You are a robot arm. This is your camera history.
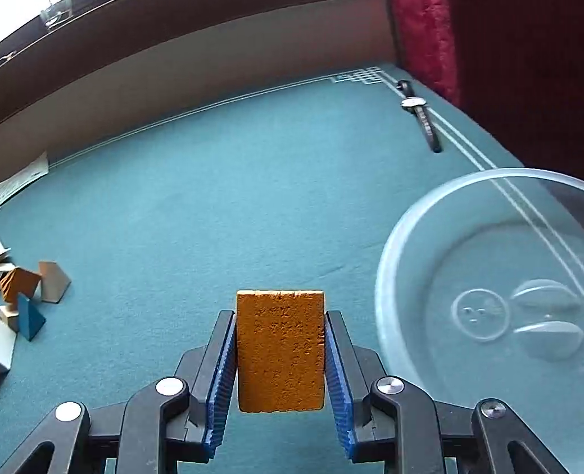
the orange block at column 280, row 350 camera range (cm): 11.1
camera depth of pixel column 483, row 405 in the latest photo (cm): 6.7
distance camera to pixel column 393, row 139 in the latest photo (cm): 34.7
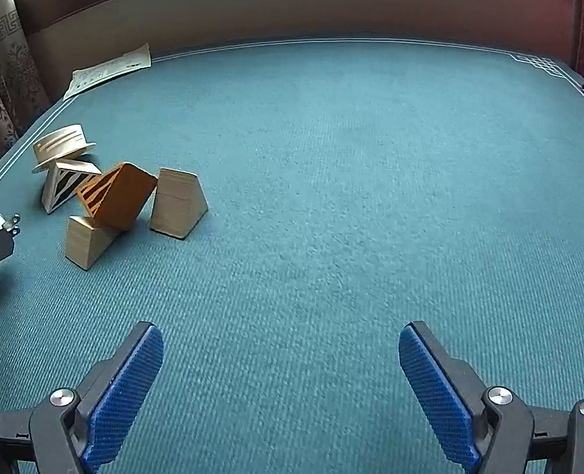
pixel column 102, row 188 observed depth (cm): 18.4
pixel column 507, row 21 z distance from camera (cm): 39.2
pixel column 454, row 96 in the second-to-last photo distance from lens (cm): 38.6
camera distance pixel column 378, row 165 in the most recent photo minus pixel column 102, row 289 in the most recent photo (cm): 4.7
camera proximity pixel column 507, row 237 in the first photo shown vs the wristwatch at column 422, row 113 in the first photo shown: pixel column 507, row 237 in the first photo shown
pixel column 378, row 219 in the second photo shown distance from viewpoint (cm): 19.3
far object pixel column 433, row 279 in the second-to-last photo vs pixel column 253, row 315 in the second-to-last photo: pixel column 433, row 279 in the second-to-last photo
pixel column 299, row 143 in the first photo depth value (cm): 37.6
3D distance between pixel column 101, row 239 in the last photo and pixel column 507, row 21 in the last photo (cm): 61.2
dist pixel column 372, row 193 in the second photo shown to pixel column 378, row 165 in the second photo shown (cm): 2.9
